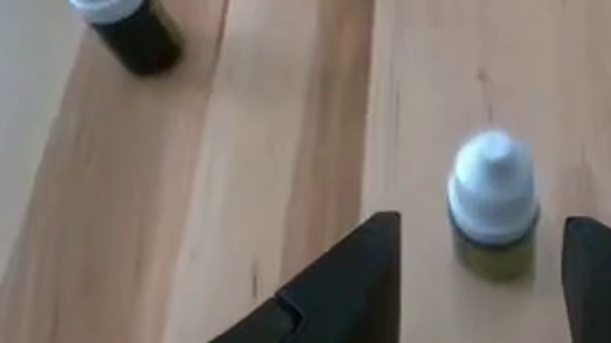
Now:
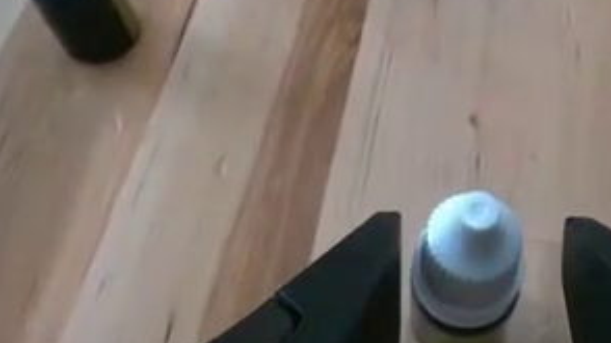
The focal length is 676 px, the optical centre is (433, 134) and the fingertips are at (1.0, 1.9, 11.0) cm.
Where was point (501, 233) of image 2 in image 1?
[516, 160]
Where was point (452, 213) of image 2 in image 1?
[473, 150]
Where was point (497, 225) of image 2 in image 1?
[512, 153]
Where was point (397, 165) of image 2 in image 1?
[421, 124]
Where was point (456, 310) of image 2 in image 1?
[487, 229]
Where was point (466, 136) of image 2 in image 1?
[477, 90]
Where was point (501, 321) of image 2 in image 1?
[527, 235]
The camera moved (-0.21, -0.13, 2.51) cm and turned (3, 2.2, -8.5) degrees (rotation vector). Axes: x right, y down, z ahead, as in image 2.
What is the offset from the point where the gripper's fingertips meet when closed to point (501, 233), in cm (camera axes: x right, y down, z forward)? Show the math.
In image 1: (516, 160)
Lens distortion: small
Corrected for the turn = (516, 160) rotated by (-3, -2.2, 8.5) degrees = (483, 205)
Shift in y = 205 - 233 = -28 px
Pixels from centre = 205 - 134 = 71 px
Depth = (focal length * move down - pixels from centre * move ahead) / shift = (676 * (-0.13) - 71 * 2.51) / (-28) = (-87.88 - 178.21) / (-28) = -266.09 / (-28) = 9.5 cm
Right of the camera = (x - centre x) * depth / focal length = (501 - 433) * 9.5 / 676 = 1.0 cm
Down from the camera = (y - centre y) * depth / focal length = (233 - 134) * 9.5 / 676 = 1.4 cm
Offset = (right, down, depth) - fingertips = (1.0, 1.4, 9.5) - (1.0, 1.9, 11.0) = (0.0, -0.5, -1.5) cm
If I closed now, would that point be between the fingertips? yes
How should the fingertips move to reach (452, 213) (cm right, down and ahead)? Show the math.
In image 1: (473, 150)
Lens distortion: small
Corrected for the turn = (473, 150) rotated by (-3, -2.2, 8.5) degrees = (442, 189)
Shift in y = 189 - 213 = -24 px
Pixels from centre = 189 - 134 = 55 px
Depth = (focal length * move down - pixels from centre * move ahead) / shift = (676 * (-0.13) - 55 * 2.51) / (-24) = (-87.88 - 138.05) / (-24) = -225.93 / (-24) = 9.4 cm
Right of the camera = (x - centre x) * depth / focal length = (452 - 433) * 9.4 / 676 = 0.3 cm
Down from the camera = (y - centre y) * depth / focal length = (213 - 134) * 9.4 / 676 = 1.1 cm
Offset = (right, down, depth) - fingertips = (0.3, 1.1, 9.4) - (1.0, 1.9, 11.0) = (-0.7, -0.8, -1.6) cm
If I closed now, would that point be between the fingertips? maybe
